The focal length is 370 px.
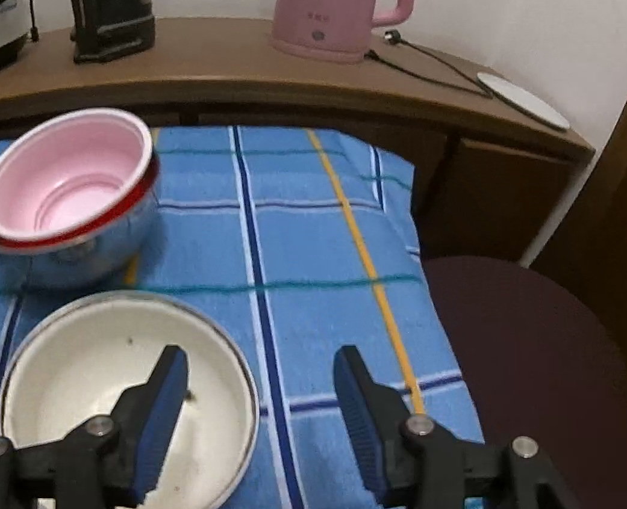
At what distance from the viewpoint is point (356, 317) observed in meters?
0.227

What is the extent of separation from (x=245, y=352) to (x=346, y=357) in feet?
0.321

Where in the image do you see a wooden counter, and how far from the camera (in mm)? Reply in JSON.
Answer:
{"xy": [239, 72], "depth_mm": 368}

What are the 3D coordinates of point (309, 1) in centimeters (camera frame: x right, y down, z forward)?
(0.7, -33.2, 40.3)

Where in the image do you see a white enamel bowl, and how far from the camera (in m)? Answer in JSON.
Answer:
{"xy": [88, 393], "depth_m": 0.147}

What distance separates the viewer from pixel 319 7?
0.406 m

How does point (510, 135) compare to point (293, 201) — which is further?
point (510, 135)

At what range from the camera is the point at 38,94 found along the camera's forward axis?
0.289m

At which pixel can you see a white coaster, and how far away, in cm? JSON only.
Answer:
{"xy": [523, 100], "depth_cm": 56.3}

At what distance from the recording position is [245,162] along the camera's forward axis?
317 millimetres

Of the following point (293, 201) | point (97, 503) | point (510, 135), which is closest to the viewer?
point (97, 503)

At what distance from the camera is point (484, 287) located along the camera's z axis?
0.485 metres

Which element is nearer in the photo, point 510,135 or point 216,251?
point 216,251

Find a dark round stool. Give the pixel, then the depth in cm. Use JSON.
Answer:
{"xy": [539, 343], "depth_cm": 43.2}

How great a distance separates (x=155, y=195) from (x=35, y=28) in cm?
62.6

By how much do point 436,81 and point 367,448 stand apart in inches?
21.23

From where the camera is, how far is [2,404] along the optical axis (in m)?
0.098

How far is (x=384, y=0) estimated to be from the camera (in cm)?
64.4

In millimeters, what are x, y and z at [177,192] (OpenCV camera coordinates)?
(-106, -50, 274)

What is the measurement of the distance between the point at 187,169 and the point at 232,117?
12.4cm

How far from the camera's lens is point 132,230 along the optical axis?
178 millimetres
